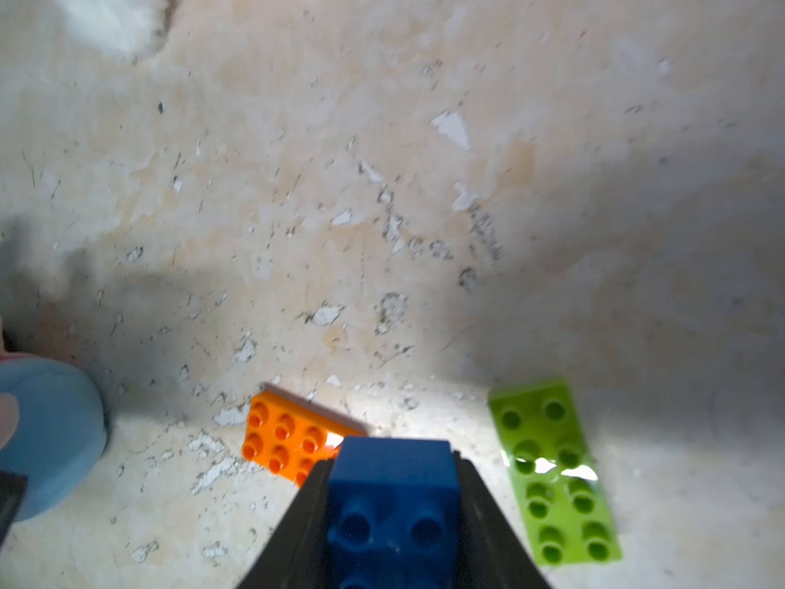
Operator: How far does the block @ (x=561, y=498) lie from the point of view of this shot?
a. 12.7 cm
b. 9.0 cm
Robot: a.
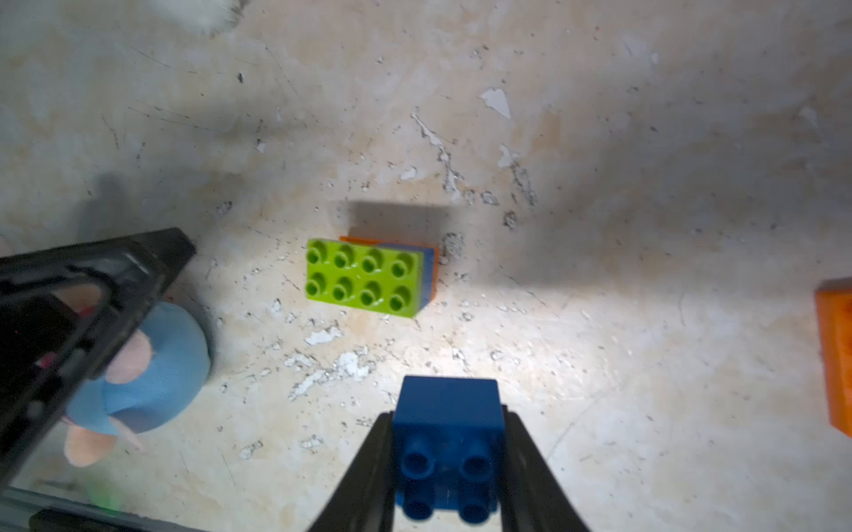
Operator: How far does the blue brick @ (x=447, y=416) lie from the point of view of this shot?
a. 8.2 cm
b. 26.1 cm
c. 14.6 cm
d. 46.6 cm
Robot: a.
